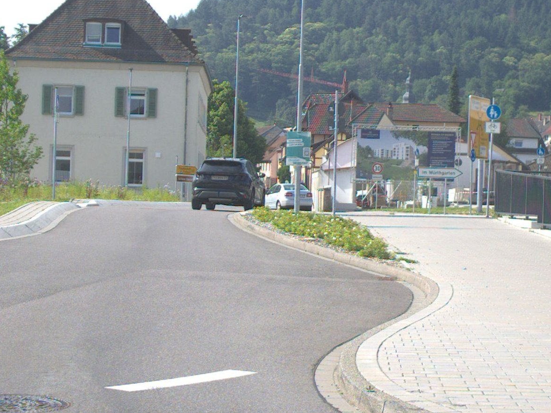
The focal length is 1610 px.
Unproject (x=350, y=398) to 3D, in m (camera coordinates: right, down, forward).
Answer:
(0.50, 1.27, 10.72)

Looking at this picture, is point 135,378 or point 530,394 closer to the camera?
point 530,394

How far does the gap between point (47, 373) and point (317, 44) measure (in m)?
29.0

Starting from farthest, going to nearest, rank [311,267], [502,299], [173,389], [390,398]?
[311,267], [502,299], [173,389], [390,398]

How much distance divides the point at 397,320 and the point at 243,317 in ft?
5.23

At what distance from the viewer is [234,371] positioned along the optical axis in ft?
39.0

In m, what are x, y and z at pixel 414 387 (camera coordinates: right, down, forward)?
(0.90, 1.16, 10.40)

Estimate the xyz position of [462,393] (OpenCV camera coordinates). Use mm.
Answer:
(1179, 1173, 10148)

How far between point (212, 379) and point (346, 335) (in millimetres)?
3402

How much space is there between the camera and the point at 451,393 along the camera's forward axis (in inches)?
401

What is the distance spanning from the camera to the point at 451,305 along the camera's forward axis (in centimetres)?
1678

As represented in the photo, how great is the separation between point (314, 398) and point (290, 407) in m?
0.43

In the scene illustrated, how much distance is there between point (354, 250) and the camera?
25676 mm

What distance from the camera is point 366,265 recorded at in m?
23.9

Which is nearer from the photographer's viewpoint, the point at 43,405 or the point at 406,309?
the point at 43,405

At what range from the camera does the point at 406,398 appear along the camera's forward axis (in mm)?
9919

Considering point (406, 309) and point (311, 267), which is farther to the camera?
point (311, 267)

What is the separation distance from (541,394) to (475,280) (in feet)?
33.1

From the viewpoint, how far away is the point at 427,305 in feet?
59.1

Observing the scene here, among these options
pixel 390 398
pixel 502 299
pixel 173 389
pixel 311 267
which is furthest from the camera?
pixel 311 267

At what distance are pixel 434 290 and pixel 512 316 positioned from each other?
440cm

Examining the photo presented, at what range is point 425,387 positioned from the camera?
1037cm

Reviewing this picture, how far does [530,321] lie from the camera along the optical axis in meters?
15.0
